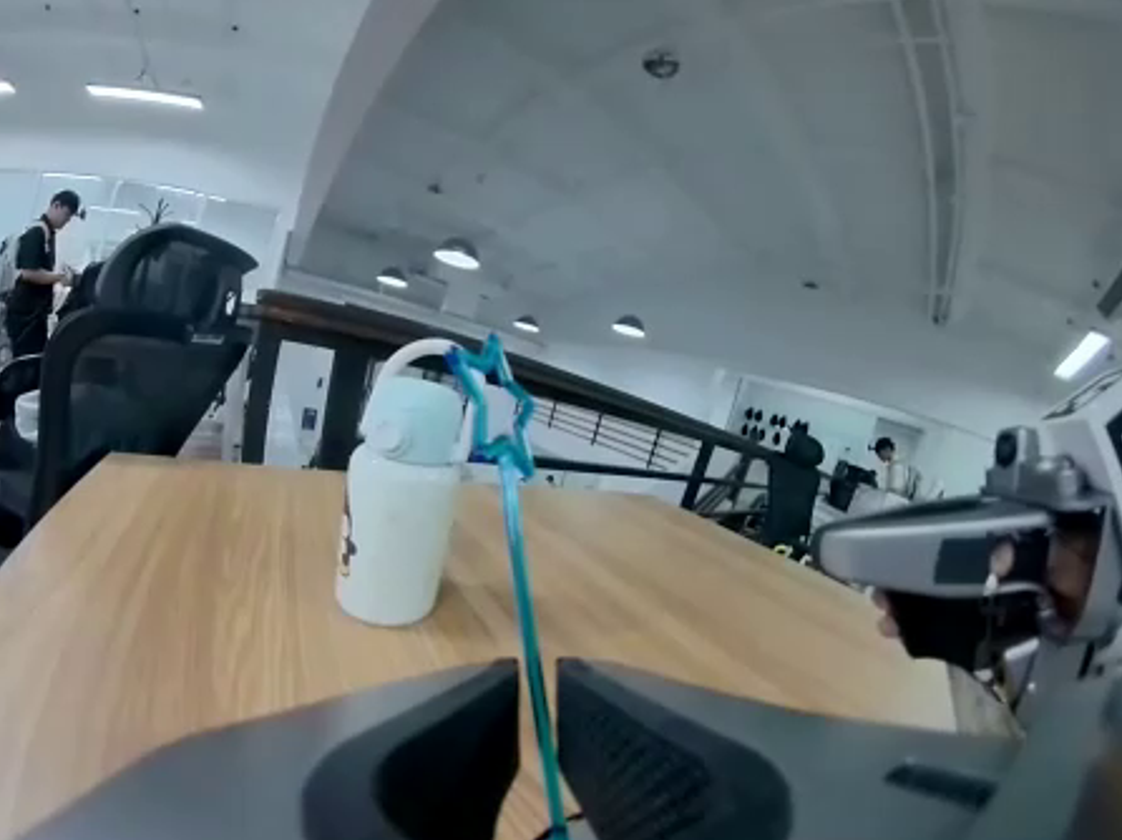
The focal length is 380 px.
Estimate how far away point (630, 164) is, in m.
3.032
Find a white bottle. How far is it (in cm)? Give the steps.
Pixel: (406, 464)
Endpoints: (347, 496), (455, 508)
Size in the image = sqrt((455 - 347)^2 + (508 - 496)^2) = 109 px
Actual size: about 7.8 cm
Distance = focal length * actual size / size in the image = 380 * 7.8 / 109 = 27.2 cm
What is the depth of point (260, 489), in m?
0.423
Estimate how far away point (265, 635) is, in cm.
21.7
